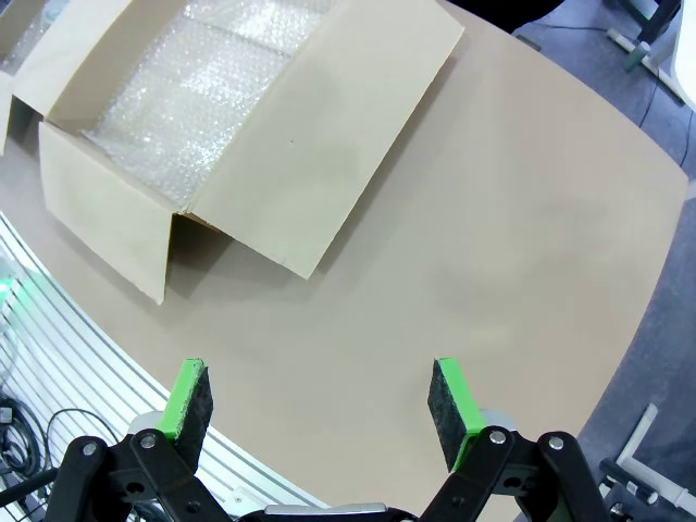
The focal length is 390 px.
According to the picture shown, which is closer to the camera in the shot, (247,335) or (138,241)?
(138,241)

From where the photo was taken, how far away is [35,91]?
344 millimetres

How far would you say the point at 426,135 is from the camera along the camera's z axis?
41.2cm

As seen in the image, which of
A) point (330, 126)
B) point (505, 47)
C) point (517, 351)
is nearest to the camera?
point (330, 126)

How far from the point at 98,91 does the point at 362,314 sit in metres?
0.42

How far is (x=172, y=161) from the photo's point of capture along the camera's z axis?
0.42m

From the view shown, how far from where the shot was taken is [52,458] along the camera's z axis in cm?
55.5

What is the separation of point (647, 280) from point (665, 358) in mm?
1259

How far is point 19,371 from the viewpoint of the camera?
575mm

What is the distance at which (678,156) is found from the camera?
124.9 centimetres

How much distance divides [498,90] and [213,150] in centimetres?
34.0

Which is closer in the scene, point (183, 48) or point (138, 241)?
point (138, 241)

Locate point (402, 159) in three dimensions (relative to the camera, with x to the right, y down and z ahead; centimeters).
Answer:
(5.9, -11.8, 41.1)

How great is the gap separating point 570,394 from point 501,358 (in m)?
0.10

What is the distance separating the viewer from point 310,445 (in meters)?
0.39

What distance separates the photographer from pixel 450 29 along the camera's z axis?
0.37 m

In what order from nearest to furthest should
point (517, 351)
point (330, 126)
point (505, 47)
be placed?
point (330, 126) < point (517, 351) < point (505, 47)

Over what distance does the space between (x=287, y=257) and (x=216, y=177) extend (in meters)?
0.10

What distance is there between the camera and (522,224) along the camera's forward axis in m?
0.40

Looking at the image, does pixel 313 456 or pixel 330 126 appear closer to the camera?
pixel 330 126

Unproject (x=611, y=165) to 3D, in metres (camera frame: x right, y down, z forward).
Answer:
(0.324, -0.127, 0.397)

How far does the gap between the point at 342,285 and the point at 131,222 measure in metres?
0.22

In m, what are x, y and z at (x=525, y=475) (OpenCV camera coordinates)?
(0.048, 0.056, 0.088)
